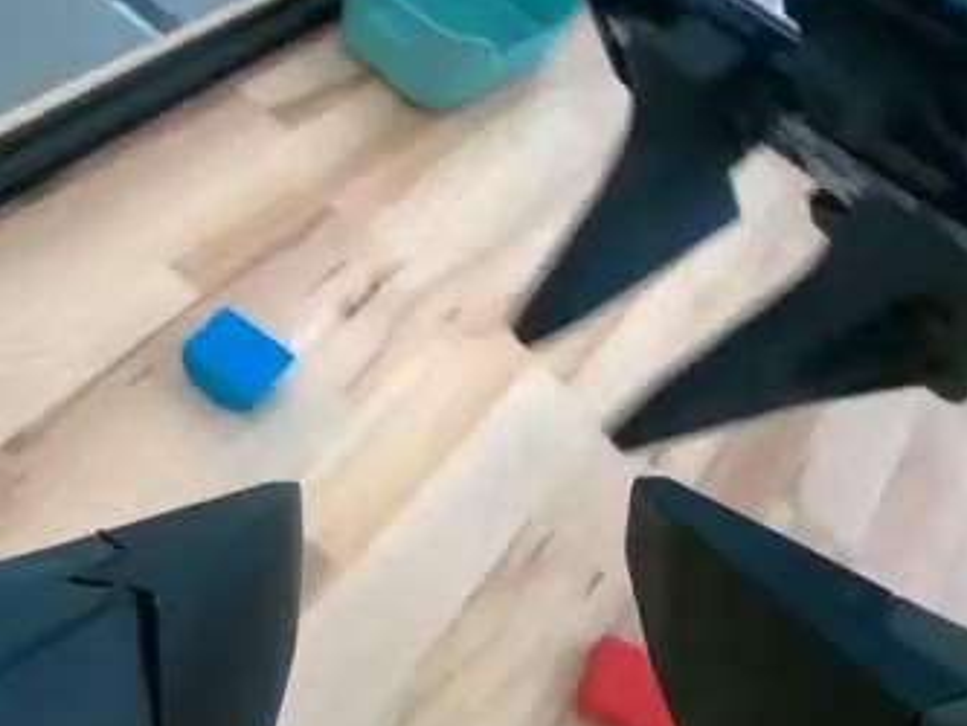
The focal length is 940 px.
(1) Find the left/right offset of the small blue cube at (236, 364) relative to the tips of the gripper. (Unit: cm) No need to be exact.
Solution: Left by 7 cm
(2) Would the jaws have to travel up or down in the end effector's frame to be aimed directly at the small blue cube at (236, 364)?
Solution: Down
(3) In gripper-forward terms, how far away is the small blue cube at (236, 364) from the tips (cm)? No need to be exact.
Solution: Approx. 27 cm
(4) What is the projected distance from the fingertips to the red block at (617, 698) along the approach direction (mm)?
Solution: Approx. 197 mm
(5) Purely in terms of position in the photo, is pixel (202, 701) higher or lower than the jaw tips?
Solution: Lower
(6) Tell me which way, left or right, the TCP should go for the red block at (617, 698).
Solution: Right
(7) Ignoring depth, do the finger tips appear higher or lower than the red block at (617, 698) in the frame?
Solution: Higher
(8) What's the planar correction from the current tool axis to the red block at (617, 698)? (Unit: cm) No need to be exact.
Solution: Right by 8 cm and down by 19 cm
